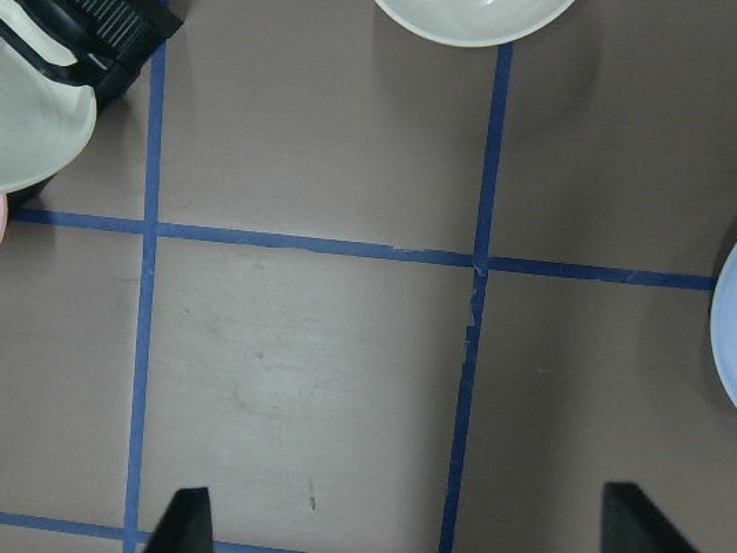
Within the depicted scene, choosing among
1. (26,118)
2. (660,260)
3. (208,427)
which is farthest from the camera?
(208,427)

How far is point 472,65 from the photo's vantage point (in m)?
0.44

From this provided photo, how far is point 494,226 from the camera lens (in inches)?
17.77

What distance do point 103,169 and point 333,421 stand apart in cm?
24.9

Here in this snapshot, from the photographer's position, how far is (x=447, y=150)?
1.462ft

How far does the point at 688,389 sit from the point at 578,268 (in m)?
0.12

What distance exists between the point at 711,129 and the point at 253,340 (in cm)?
35.1

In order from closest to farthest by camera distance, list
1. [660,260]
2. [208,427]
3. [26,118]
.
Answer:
[26,118], [660,260], [208,427]

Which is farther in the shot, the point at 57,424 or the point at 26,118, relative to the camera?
the point at 57,424

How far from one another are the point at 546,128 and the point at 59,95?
1.088 feet

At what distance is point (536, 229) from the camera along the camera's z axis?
450 mm

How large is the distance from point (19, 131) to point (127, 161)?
0.07m

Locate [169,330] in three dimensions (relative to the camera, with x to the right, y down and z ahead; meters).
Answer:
(-0.148, 0.040, 0.471)

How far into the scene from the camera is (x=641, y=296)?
45.4 centimetres

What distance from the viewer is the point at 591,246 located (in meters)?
0.45

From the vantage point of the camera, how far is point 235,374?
1.552 feet

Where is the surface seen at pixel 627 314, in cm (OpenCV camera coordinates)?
(18.3, 2.7, 45.6)

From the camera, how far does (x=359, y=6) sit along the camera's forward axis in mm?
435

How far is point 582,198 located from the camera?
0.45m

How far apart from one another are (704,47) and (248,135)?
0.32m

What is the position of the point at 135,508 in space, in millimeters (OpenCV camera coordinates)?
(-180, 179, 490)

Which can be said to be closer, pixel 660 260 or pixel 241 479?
pixel 660 260

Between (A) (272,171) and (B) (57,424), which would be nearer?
(A) (272,171)
